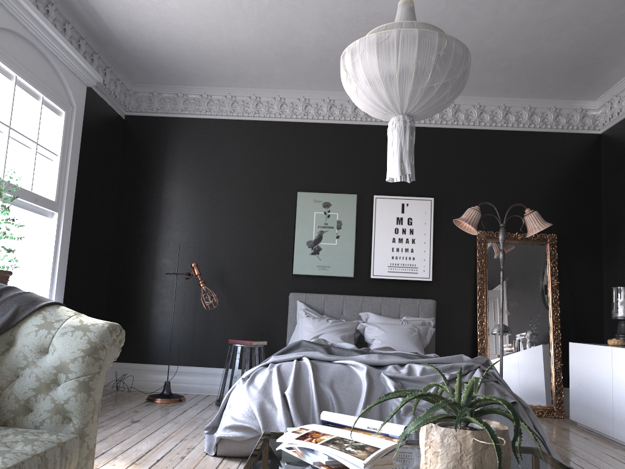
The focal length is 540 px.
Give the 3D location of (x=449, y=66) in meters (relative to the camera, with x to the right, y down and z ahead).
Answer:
(0.76, -0.99, 2.99)

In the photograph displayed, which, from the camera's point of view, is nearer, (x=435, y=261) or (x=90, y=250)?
(x=90, y=250)

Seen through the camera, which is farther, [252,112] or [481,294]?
[252,112]

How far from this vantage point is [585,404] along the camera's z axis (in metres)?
5.65

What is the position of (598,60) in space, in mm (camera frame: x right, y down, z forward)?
(3079, -1986, 5827)

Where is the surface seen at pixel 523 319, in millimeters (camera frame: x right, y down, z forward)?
(2549, 891, 6542)

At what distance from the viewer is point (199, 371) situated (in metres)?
6.67

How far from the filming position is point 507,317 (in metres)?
6.55

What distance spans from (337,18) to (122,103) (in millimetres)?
3156

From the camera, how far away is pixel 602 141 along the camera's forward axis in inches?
271

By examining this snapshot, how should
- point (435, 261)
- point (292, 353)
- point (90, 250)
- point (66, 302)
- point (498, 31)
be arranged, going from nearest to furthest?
point (292, 353)
point (498, 31)
point (66, 302)
point (90, 250)
point (435, 261)

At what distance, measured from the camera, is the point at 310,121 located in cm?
705

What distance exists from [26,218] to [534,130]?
238 inches

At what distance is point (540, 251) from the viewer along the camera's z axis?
22.0 ft

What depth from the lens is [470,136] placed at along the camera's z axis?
275 inches

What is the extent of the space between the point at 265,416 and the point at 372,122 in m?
4.40

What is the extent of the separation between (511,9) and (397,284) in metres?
3.29

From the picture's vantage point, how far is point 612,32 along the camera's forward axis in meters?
5.25

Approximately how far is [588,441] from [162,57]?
6.02 m

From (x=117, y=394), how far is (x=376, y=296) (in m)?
3.29

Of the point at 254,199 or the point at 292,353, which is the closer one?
the point at 292,353

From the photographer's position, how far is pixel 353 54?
309cm

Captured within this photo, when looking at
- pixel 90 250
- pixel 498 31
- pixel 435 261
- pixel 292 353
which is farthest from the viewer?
pixel 435 261
